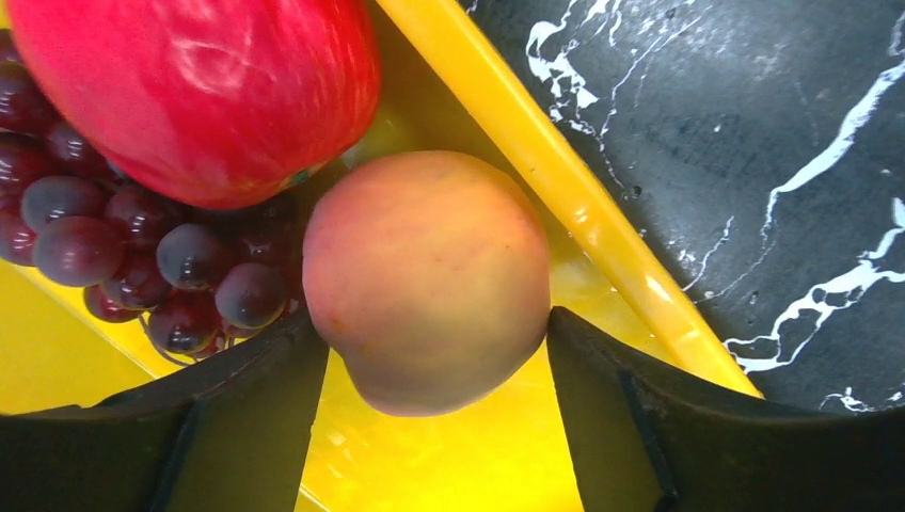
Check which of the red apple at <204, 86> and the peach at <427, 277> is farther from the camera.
The peach is the farther one.

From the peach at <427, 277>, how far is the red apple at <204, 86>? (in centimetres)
Around 6.1 centimetres, point to point.

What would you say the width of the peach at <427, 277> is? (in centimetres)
I'd estimate 6.6 centimetres.

